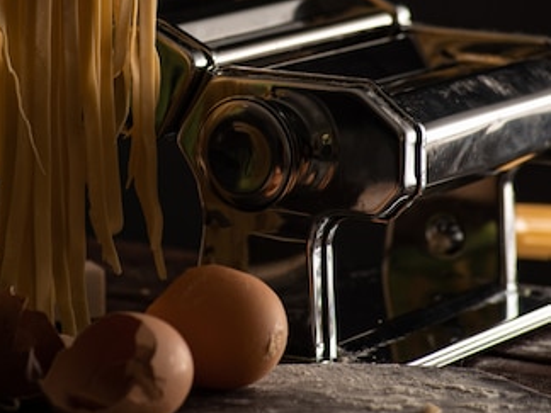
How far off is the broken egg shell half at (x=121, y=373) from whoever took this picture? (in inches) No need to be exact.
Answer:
41 in
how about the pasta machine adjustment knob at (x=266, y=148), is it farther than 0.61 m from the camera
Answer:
yes
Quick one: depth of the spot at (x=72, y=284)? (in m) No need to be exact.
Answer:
1.17 m
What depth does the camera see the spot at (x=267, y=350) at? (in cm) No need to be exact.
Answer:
108 cm
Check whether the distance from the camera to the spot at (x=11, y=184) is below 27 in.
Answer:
no
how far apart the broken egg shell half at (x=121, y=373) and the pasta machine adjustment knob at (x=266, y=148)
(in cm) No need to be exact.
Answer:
15 cm
